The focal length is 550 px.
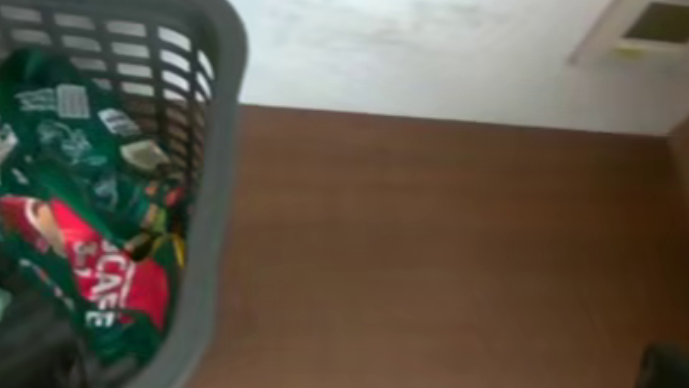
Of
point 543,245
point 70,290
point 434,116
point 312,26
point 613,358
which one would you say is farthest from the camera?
point 434,116

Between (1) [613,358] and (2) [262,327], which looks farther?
(1) [613,358]

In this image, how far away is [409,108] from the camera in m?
0.696

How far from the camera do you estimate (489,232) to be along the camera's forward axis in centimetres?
65.5

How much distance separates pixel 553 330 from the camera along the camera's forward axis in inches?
24.07

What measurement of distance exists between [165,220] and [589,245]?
1.679 ft

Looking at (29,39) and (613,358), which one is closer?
(29,39)

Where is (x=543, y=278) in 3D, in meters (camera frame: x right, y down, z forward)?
(0.232, 0.097, 0.639)

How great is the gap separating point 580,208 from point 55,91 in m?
0.594

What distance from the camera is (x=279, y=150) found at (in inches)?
25.97

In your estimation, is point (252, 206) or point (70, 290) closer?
point (70, 290)

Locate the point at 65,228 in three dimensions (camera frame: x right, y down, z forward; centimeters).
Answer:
(-19.8, 2.4, 40.0)

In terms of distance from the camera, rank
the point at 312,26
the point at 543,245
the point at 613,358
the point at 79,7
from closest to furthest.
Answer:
the point at 79,7 → the point at 312,26 → the point at 613,358 → the point at 543,245

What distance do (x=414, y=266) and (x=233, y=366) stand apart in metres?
0.217

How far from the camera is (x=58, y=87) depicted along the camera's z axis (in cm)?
40.8

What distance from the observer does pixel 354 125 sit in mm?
694

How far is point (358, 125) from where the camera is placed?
695mm

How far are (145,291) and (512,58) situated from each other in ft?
1.492

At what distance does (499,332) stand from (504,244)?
0.106m

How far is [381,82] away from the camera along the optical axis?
25.53 inches

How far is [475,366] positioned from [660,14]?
407mm

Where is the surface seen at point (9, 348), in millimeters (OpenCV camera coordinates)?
(-290, 133, 492)

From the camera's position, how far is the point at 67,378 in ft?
0.301
